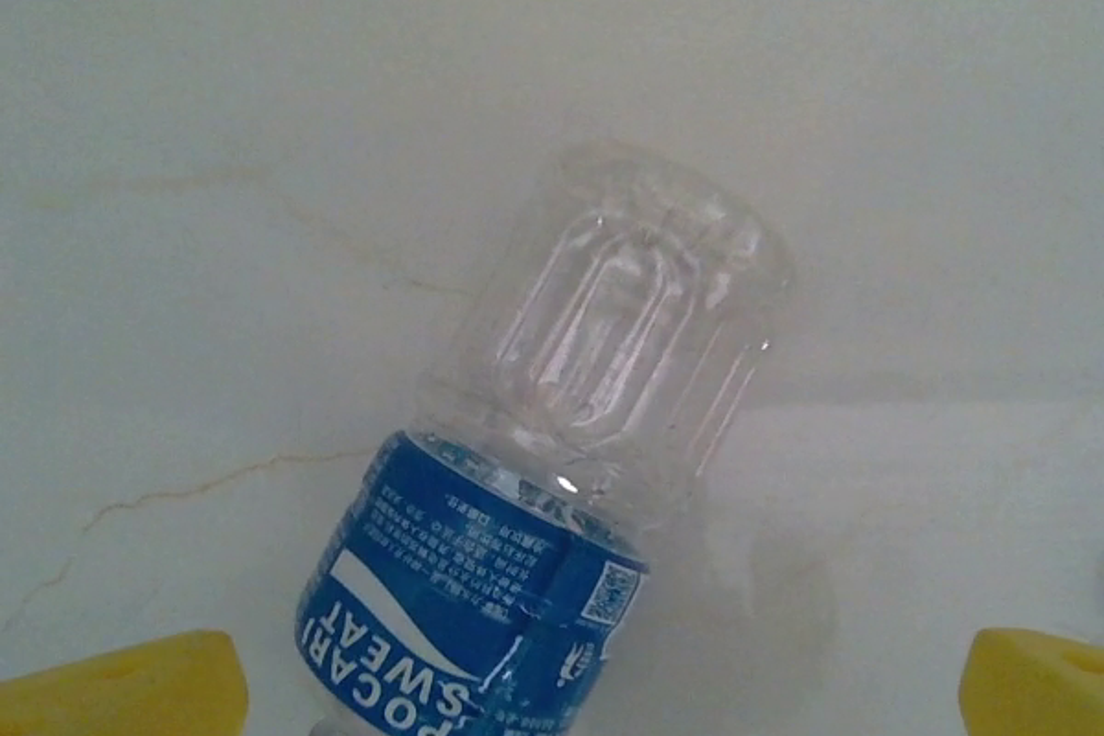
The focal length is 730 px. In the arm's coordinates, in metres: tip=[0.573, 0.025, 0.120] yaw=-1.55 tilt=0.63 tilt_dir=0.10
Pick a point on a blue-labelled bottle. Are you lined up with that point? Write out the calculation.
Blue-labelled bottle: pixel (488, 667)
Spot straight below the gripper: (615, 624)
Error right in the picture: about -0.022 m
Error up in the picture: about -0.006 m
Picture right, in the arm's axes = (cos(yaw), sin(yaw)) = (cos(-1.55), sin(-1.55)) = (0.021, -1.000)
Picture up, in the arm's axes = (-sin(yaw), cos(yaw)) = (1.000, 0.021)
Move = error right * picture right + error up * picture up = -0.022 * (0.021, -1.000) + (-0.006) * (1.000, 0.021) = (-0.006, 0.022) m
Target = tip + move = (0.573, 0.025) + (-0.006, 0.022) = (0.567, 0.047) m
Length of the move = sqrt((-0.006)^2 + 0.022^2) = 0.023 m
Lined up (within 0.02 m)? 0.023 >= 0.02, so no
